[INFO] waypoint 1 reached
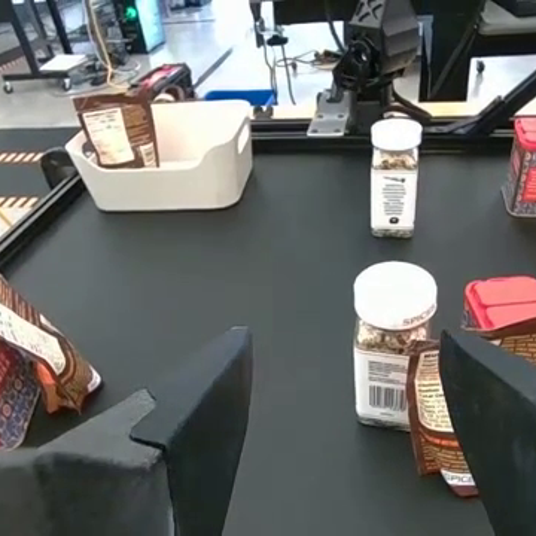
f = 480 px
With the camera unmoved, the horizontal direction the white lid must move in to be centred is left.
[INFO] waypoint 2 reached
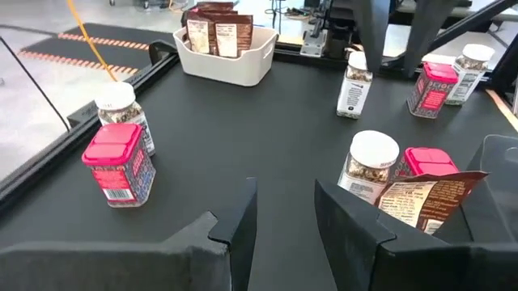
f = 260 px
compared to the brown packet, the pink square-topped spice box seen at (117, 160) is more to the left in this shot.
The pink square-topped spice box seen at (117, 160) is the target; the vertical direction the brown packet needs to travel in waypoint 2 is down.
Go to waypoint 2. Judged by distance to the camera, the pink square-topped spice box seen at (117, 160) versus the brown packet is closer.
